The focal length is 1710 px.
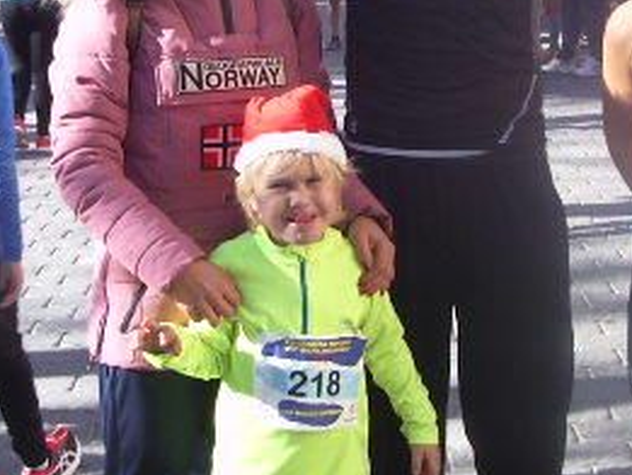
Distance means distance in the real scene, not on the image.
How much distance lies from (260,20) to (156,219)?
0.48 m

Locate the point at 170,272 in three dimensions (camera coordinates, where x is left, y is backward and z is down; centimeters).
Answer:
(26, -303, 6)

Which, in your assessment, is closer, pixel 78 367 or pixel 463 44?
pixel 463 44

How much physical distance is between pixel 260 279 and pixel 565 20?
39.1ft

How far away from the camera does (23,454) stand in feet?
16.4

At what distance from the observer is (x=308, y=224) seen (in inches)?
123

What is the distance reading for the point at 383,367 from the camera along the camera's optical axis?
3335mm

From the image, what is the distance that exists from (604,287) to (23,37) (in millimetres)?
5537

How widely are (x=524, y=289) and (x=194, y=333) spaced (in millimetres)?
740

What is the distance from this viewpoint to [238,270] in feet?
10.4

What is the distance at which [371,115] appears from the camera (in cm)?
352

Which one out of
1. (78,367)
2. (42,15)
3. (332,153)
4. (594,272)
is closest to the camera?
(332,153)

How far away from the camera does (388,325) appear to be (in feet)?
10.9

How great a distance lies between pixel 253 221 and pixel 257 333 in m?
0.21

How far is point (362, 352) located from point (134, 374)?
1.45 feet

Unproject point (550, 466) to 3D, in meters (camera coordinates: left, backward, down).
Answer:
(-0.50, -3.63, 0.48)

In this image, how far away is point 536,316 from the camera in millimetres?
3543

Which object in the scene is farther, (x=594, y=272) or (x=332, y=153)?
(x=594, y=272)

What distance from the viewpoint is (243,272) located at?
3180mm

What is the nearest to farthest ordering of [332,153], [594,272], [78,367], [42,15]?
[332,153]
[78,367]
[594,272]
[42,15]

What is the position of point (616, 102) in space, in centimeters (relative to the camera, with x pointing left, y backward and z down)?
(-61, -343, -27)

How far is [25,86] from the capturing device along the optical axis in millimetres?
11771

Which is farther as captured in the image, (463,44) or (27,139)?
(27,139)
